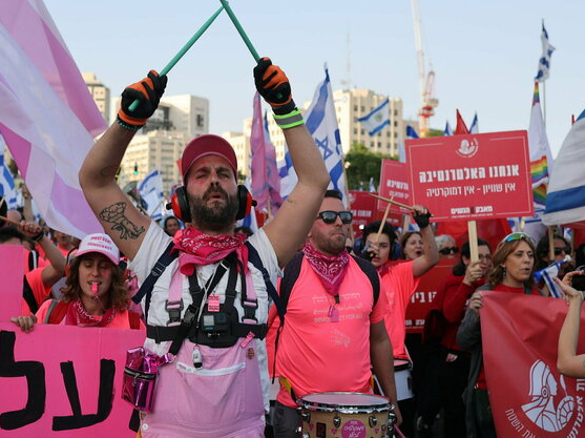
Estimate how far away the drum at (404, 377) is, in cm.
594.9
